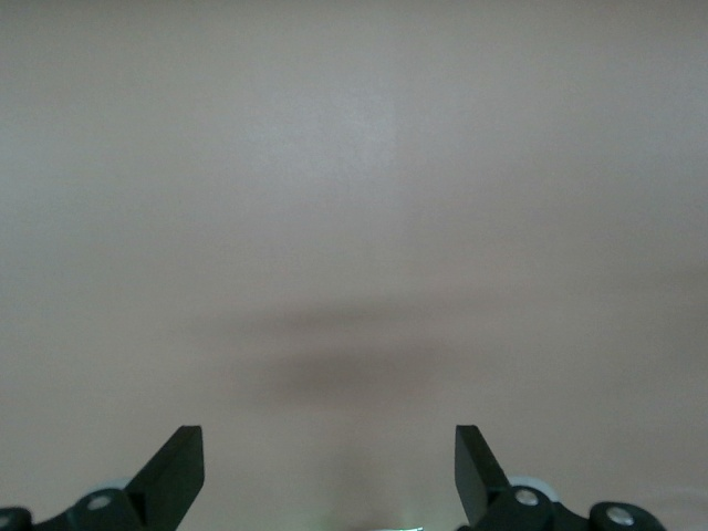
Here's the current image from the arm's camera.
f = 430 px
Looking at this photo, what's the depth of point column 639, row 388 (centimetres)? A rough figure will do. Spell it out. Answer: sixty-six centimetres
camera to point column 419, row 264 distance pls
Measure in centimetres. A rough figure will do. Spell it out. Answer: sixty-three centimetres
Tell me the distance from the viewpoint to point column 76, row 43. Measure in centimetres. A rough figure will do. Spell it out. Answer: fifty-eight centimetres
